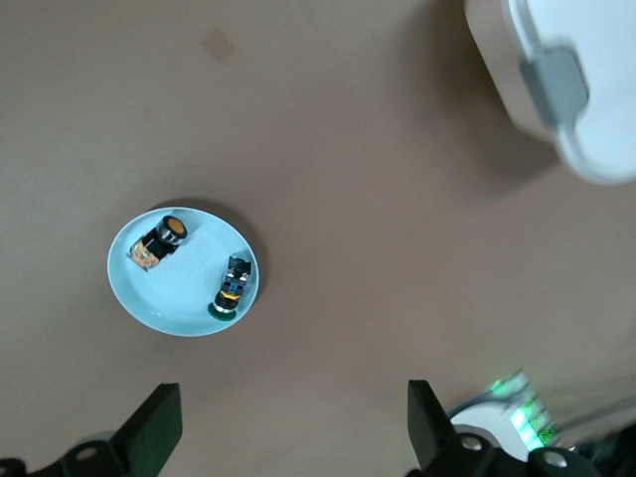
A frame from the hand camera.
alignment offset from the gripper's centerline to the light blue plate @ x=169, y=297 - Left 0.194 m, down 0.042 m
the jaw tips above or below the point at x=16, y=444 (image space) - Above
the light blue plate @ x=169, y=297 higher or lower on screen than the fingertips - Higher
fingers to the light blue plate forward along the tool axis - 0.349 m
